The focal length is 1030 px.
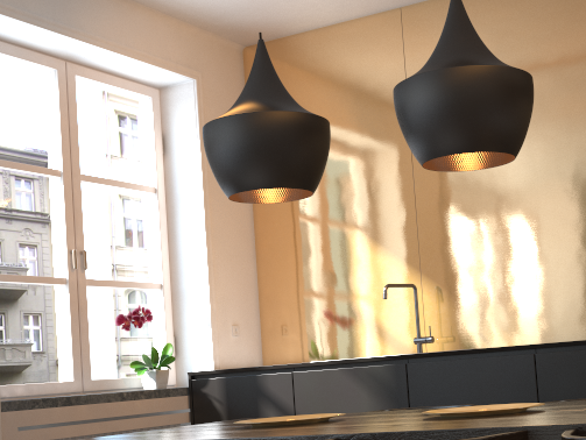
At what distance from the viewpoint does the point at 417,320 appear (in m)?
5.30

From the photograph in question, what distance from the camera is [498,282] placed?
5221 millimetres

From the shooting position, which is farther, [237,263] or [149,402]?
[237,263]

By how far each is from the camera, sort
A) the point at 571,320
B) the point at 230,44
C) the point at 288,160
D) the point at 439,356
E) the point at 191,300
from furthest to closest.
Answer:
the point at 230,44 > the point at 191,300 > the point at 571,320 > the point at 439,356 > the point at 288,160

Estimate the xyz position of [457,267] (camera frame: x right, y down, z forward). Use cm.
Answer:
(86, 25, 536)

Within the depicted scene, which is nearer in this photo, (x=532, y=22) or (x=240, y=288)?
(x=532, y=22)

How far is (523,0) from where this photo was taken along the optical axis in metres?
5.29

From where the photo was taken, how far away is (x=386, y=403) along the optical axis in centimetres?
473

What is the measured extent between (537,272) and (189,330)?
6.30 ft

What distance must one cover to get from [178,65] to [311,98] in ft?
2.52

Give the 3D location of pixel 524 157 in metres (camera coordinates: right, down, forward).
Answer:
(1.18, -0.32, 5.21)

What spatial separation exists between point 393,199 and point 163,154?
1317 millimetres

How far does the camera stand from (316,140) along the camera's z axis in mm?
3263

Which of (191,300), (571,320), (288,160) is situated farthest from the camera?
(191,300)

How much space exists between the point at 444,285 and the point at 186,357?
147 cm

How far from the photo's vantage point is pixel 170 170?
5.87m

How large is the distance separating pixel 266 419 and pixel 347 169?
2609 mm

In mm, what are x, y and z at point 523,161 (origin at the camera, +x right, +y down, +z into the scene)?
(1176, -303, 5208)

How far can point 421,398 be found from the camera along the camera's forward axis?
4.63 meters

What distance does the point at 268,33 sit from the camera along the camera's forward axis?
603 cm

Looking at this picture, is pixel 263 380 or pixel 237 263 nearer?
pixel 263 380

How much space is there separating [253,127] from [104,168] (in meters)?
20.2

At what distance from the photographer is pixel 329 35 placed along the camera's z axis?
19.5 ft
